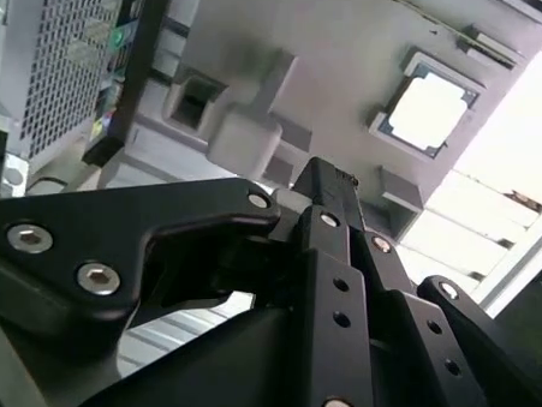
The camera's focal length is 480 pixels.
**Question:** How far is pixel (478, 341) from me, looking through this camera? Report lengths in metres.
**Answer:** around 0.102 m

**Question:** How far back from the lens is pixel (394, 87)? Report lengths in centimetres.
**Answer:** around 33.5 cm

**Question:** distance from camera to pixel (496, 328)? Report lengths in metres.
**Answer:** around 0.108 m

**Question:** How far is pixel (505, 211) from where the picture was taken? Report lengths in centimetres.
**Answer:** around 37.8 cm

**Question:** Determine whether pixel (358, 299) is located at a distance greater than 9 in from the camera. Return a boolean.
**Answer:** false

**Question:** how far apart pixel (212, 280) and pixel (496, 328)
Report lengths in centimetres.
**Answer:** around 6.8 cm

